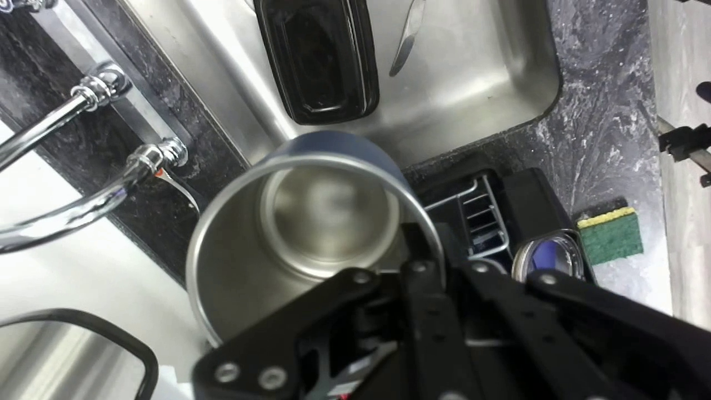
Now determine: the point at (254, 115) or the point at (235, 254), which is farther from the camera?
point at (254, 115)
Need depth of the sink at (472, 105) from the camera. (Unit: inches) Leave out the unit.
22.9
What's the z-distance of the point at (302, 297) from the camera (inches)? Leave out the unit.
4.4
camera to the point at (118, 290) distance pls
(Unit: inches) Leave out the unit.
20.2
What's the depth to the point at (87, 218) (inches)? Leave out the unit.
10.6
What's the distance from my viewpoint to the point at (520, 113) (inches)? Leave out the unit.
20.1
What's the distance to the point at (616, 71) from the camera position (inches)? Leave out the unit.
17.1
